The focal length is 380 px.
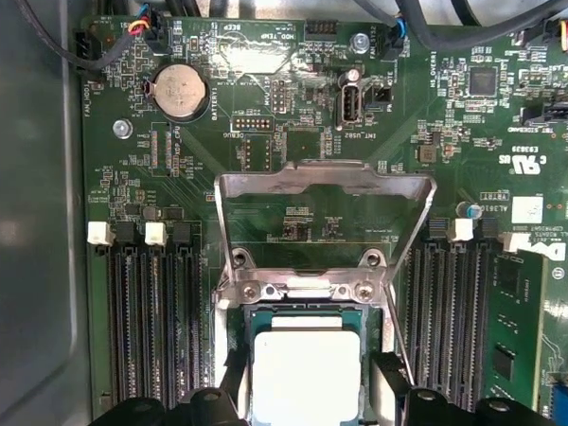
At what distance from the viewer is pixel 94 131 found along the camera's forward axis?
0.15 m

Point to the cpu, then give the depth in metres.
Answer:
[305,383], 0.149 metres

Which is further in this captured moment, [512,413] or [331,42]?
[331,42]

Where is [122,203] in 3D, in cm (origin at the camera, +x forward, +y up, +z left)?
(15.3, 0.4, 6.6)

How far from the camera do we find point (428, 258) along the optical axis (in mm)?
155

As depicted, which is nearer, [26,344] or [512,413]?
[512,413]

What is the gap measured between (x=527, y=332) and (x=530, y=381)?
1.7cm

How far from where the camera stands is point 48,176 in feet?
0.44

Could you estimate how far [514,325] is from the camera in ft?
0.46

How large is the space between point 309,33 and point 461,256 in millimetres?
110

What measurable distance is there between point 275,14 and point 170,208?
0.10 metres

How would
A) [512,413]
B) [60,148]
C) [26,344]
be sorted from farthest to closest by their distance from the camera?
1. [60,148]
2. [26,344]
3. [512,413]

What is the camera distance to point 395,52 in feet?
0.48

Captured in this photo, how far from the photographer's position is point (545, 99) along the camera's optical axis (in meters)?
0.16

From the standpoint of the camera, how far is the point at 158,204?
0.505 feet

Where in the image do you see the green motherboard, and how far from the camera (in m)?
(299,133), 0.154 m

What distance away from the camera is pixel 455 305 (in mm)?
157

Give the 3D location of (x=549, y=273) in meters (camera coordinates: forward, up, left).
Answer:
(0.161, -0.026, -0.117)

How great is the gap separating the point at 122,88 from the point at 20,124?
1.70 inches
